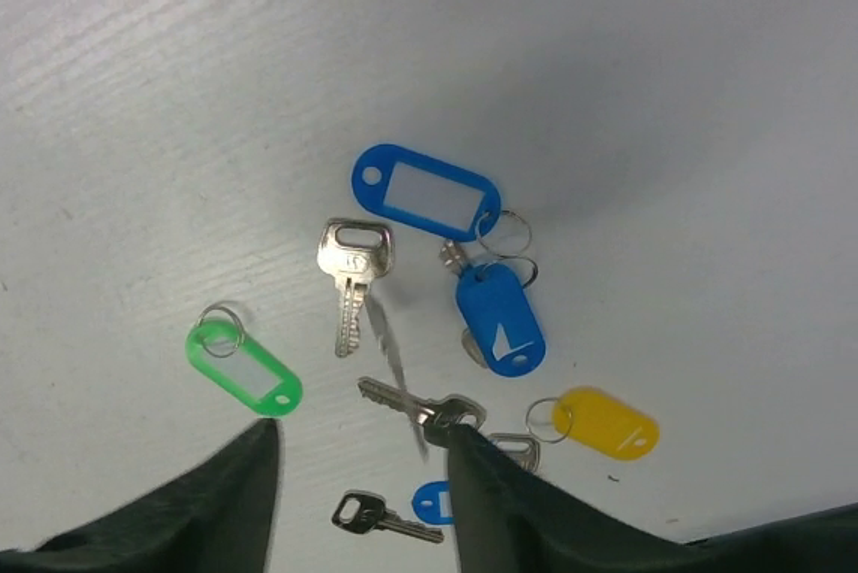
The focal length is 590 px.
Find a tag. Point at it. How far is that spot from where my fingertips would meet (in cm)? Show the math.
Where the fingertips would meet: at (362, 433), depth ≈ 14.9 cm
Tag: at (248, 375), depth ≈ 22.4 cm
Forward = object depth - fingertip depth = 22.4 - 14.9 = 7.5 cm
Right of the fingertips ≈ -4.4 cm
Down from the fingertips ≈ -1.3 cm
Total distance = sqrt(forward^2 + right^2 + down^2) = sqrt(7.5^2 + (-4.4)^2 + (-1.3)^2) = 8.8 cm
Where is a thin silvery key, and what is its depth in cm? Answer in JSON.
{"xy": [456, 409], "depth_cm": 23.4}
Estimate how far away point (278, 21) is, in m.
0.163
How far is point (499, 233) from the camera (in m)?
0.195
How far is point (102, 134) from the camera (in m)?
0.178
